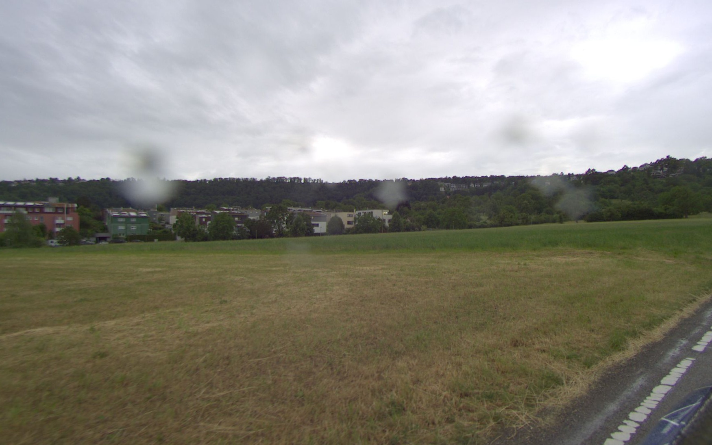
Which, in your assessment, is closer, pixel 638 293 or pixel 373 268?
pixel 638 293

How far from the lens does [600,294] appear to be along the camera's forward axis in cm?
798

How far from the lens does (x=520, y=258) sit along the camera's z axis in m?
15.4

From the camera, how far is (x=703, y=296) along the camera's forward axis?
8.16 meters

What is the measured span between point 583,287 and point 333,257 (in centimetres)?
1139

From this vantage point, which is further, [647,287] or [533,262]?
[533,262]

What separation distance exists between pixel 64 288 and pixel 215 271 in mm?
4150

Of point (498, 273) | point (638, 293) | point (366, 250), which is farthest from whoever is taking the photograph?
point (366, 250)

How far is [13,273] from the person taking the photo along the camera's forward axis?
1450 cm

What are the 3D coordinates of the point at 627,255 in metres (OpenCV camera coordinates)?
(9.87, 1.17, 14.85)

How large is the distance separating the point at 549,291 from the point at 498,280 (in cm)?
114

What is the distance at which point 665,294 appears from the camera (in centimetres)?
803

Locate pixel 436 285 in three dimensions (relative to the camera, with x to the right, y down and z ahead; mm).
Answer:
(1750, 1316, 8828)

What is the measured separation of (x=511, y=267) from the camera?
12.2 metres

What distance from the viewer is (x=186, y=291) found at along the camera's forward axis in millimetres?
9018

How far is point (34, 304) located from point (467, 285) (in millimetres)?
8599

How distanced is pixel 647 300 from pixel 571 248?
34.8ft

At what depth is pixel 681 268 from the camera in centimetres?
1183

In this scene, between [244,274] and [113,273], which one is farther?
[113,273]

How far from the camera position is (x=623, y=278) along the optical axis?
9.75m

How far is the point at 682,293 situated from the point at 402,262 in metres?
8.34

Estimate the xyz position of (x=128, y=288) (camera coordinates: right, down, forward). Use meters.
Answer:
(-5.55, 1.54, 9.76)

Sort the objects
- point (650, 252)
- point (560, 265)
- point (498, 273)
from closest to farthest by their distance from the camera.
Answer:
1. point (498, 273)
2. point (560, 265)
3. point (650, 252)
